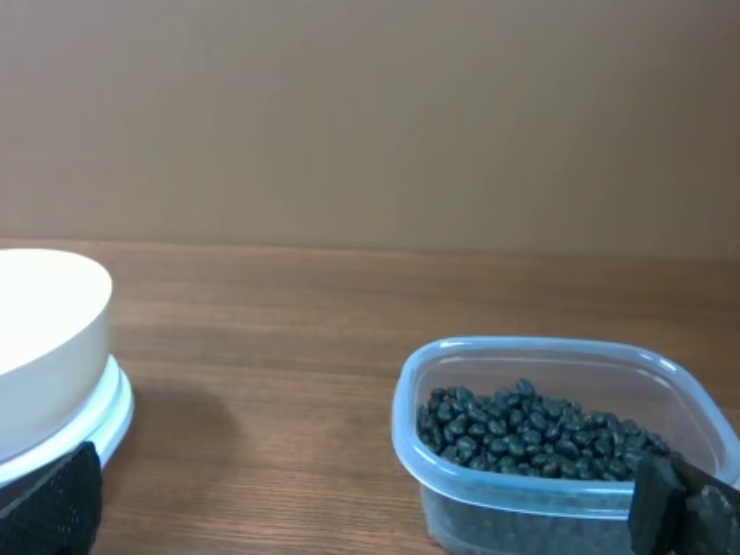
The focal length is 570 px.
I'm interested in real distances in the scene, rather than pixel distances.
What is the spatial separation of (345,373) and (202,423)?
109 millimetres

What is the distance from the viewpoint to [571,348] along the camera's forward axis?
32.9 cm

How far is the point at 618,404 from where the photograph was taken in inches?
12.73

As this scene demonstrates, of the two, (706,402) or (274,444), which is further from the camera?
(274,444)

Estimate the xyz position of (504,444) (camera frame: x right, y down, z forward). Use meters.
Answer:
(0.067, 0.083, 0.279)

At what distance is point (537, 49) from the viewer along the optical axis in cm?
52.5

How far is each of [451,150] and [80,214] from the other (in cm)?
42.6

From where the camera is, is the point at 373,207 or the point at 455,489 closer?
the point at 455,489

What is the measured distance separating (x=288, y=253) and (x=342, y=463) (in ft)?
1.055

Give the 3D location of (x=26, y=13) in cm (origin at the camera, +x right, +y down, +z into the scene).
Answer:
(-33.9, -26.2, 55.5)

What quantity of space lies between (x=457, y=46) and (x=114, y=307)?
1.317 feet

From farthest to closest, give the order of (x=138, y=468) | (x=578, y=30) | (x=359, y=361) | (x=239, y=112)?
(x=239, y=112) > (x=578, y=30) > (x=359, y=361) > (x=138, y=468)

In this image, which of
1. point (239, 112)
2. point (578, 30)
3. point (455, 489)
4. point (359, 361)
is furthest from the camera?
point (239, 112)

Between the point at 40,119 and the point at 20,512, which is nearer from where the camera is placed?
the point at 20,512

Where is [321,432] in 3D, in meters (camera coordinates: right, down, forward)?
(-0.032, 0.102, 0.372)

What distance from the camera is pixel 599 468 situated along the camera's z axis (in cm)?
27.0

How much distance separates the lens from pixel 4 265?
14.76 inches

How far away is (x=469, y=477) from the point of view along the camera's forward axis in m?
0.241

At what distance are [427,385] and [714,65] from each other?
433 mm

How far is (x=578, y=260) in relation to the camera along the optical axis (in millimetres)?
606

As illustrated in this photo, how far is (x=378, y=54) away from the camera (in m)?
0.541

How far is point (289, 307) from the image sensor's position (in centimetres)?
51.9

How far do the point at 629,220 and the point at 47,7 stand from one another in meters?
0.625
